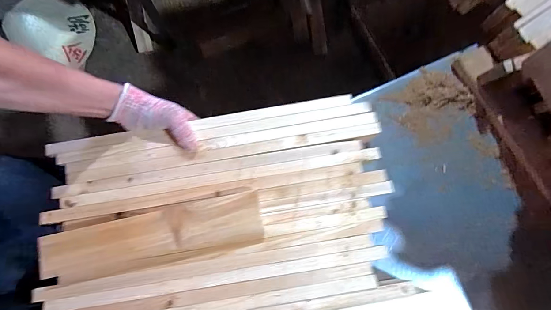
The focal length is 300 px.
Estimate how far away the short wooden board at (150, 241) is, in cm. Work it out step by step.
Edge pixels: (40, 264), (259, 211)
Physical size ≈ 32.9 cm
Apparent size = √((259 - 40)² + (264 - 211)²) = 225 px
Depth = focal length × physical size / apparent size = 300 × 32.9 / 225 = 43.9 cm
